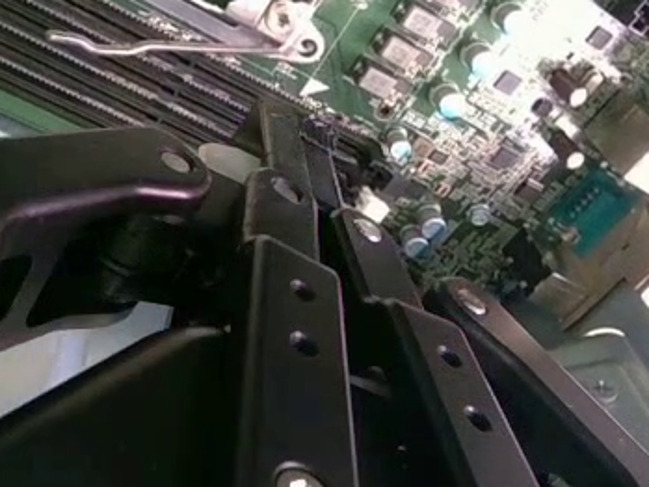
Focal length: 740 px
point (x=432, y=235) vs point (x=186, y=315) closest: point (x=186, y=315)
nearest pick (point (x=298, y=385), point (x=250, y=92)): point (x=298, y=385)
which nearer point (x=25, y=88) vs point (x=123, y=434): point (x=123, y=434)
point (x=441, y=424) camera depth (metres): 0.085
